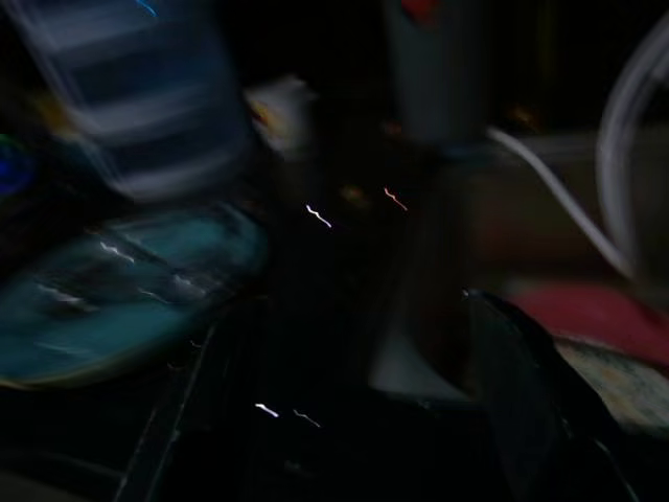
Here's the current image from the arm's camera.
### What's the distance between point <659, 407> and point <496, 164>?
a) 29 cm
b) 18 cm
a)

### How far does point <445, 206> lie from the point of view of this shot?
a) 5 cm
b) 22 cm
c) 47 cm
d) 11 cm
c)

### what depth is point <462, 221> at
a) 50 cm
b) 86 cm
a)

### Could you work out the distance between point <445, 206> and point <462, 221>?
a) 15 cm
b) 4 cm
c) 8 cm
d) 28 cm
b)

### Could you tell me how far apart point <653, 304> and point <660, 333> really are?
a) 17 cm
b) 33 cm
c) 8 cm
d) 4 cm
d)

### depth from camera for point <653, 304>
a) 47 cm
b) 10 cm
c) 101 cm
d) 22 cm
a)

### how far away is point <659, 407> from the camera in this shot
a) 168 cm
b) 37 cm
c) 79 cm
b)

